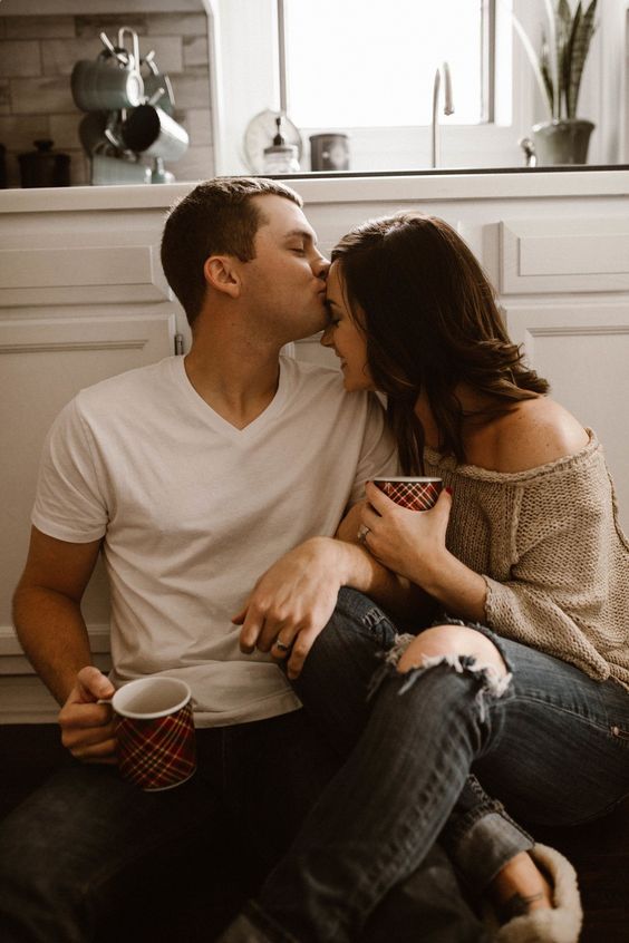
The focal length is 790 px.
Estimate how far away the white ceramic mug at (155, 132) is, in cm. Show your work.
Edge pixels: (120, 134), (188, 134)
Physical size ≈ 13.6 cm
Apparent size = 188 - 120 = 68 px
Distance = focal length * physical size / apparent size = 790 * 13.6 / 68 = 158.0 cm
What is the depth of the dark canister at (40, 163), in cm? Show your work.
Edge pixels: (17, 163), (70, 163)
Physical size ≈ 11.9 cm
Apparent size = 70 - 17 = 53 px
Distance = focal length * physical size / apparent size = 790 * 11.9 / 53 = 177.4 cm
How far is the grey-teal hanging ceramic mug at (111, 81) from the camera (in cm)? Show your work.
Edge pixels: (70, 86), (143, 86)
Physical size ≈ 15.4 cm
Apparent size = 143 - 70 = 73 px
Distance = focal length * physical size / apparent size = 790 * 15.4 / 73 = 166.7 cm
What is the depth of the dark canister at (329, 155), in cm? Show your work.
Edge pixels: (309, 152), (349, 152)
Physical size ≈ 9.5 cm
Apparent size = 349 - 309 = 40 px
Distance = focal length * physical size / apparent size = 790 * 9.5 / 40 = 187.6 cm
